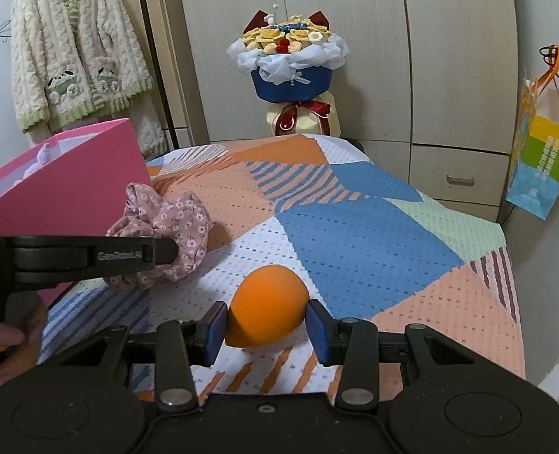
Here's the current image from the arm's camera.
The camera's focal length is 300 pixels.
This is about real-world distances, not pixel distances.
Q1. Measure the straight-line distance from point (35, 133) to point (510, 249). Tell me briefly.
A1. The distance of point (35, 133) from point (510, 249) is about 1632 mm.

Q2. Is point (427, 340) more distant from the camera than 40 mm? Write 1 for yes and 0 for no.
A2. 1

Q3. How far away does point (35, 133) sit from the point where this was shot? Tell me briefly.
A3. The camera is separated from point (35, 133) by 784 mm.

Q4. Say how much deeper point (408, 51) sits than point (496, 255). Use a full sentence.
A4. The depth of point (408, 51) exceeds that of point (496, 255) by 487 mm.

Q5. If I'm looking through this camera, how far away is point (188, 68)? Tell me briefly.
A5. Measured from the camera, point (188, 68) is 1122 mm away.

